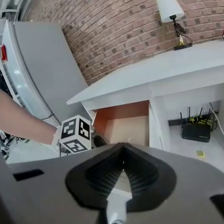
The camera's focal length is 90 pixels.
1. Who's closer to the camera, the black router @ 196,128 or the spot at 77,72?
the black router @ 196,128
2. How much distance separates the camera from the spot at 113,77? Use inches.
17.0 in
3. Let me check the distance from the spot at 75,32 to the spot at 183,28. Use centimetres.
98.4 cm
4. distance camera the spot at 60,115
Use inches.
27.6 in
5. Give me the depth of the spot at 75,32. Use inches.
28.1 in
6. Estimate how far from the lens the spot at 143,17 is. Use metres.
0.435 m
